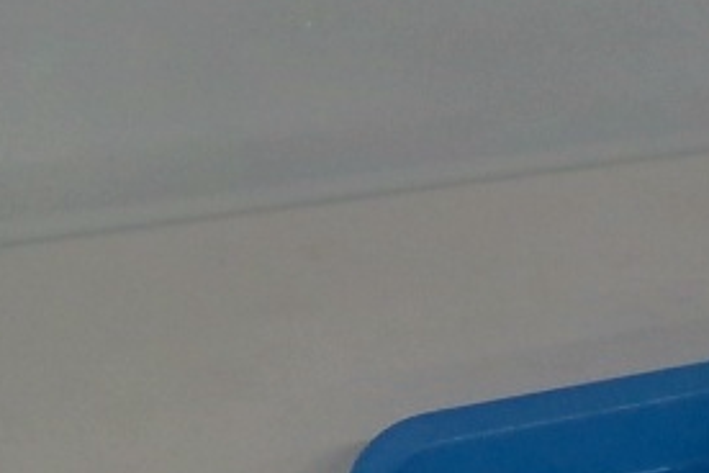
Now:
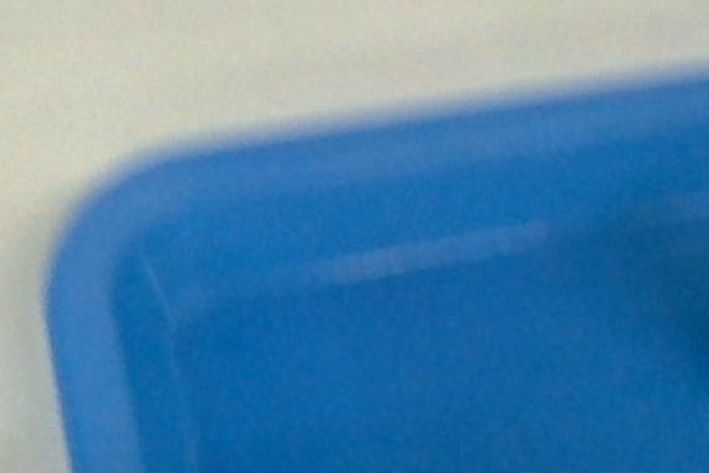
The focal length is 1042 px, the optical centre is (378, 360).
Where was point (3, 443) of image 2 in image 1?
out of view
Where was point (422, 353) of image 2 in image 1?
out of view
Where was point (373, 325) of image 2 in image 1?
out of view
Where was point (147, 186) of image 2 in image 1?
[406, 438]
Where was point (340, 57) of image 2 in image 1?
[513, 357]
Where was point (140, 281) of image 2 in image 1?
out of view
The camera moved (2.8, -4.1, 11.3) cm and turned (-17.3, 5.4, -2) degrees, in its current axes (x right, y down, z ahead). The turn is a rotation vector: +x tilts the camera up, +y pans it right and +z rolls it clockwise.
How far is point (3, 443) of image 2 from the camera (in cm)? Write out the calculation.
In image 1: out of view, so can't triangulate
Depth ~ 22.7 cm
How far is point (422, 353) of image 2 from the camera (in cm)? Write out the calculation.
In image 1: out of view, so can't triangulate
Depth ~ 24.7 cm
